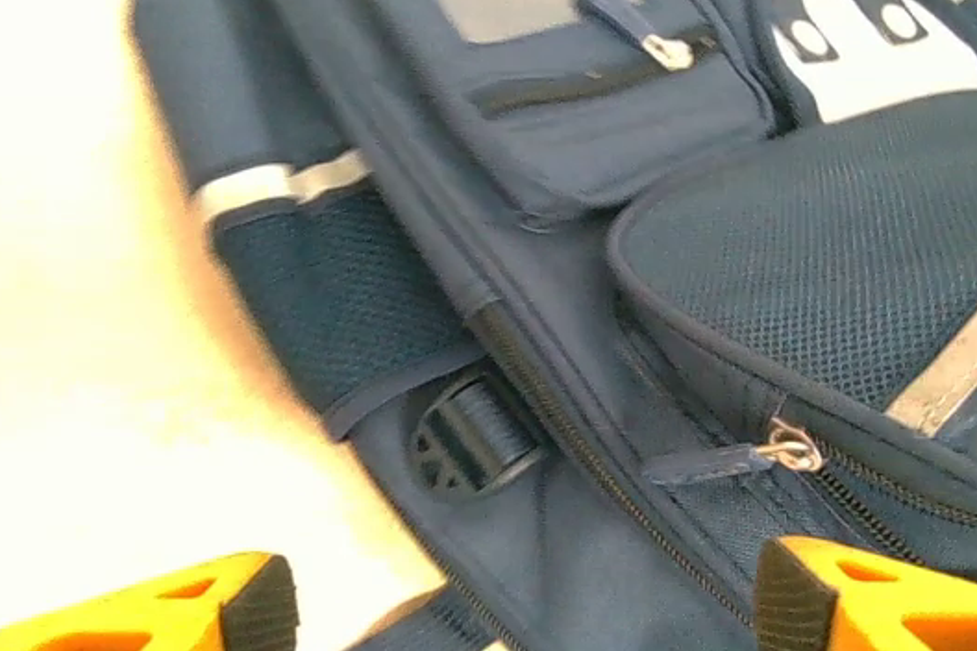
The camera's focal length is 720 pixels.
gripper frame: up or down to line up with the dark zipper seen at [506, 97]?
up
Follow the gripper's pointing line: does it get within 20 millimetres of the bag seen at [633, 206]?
nope
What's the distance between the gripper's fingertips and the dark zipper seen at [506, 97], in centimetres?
15.7 centimetres
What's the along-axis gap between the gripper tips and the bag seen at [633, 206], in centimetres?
13.2 centimetres
